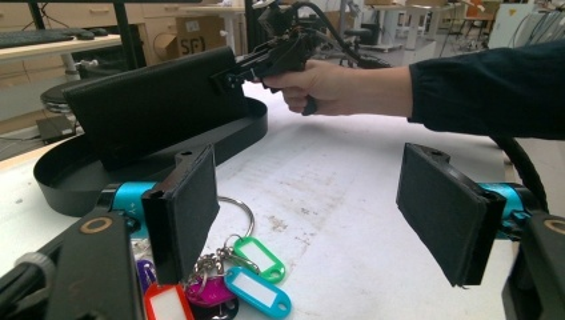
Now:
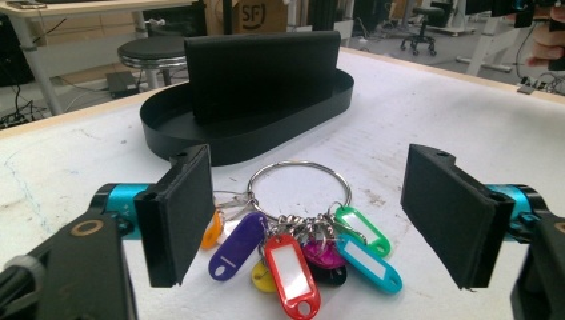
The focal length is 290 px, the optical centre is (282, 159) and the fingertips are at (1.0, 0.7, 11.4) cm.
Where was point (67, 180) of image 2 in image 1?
out of view
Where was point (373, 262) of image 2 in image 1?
[264, 289]
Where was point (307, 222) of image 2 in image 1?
[201, 259]
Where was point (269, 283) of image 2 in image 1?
out of view
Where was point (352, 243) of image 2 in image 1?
[243, 274]
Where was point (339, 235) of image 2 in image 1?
[228, 269]
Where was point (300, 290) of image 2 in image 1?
out of view
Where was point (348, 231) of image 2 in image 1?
[242, 262]
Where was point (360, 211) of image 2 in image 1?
[260, 239]
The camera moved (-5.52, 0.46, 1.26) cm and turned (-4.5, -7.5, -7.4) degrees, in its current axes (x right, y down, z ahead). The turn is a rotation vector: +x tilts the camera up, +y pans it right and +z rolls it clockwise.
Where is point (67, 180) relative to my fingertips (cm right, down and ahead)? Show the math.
Match in image 1: out of view, so can't triangulate
Depth ~ 25.5 cm
Right of the camera ~ -19.1 cm
Down from the camera ~ 1.8 cm
From the fingertips = (right, down, depth) - fingertips = (-19.1, 1.8, 25.5) - (1.0, 0.7, 11.4) = (-20.1, 1.1, 14.1) cm
Between the fingers? no
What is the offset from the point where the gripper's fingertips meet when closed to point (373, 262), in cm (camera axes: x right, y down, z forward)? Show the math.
Match in image 1: (264, 289)
Lens distortion: small
Without the rotation = (264, 289) rotated by (4.5, 7.5, 7.4) degrees = (287, 261)
Disparity in x = 287 - 373 = -86 px
Pixels from centre = 287 - 282 = 5 px
Depth = (focal length * move right - pixels from centre * move ahead) / disparity = (290 * (-5.52) - 5 * 1.26) / (-86) = (-1600.8 - 6.3) / (-86) = -1607.1 / (-86) = 18.7 cm
Right of the camera = (x - centre x) * depth / focal length = (373 - 282) * 18.7 / 290 = 5.9 cm
Down from the camera = (y - centre y) * depth / focal length = (262 - 159) * 18.7 / 290 = 6.6 cm
From the fingertips = (right, down, depth) - fingertips = (5.9, 6.6, 18.7) - (1.0, 0.7, 11.4) = (4.9, 5.9, 7.3) cm
Between the fingers? no
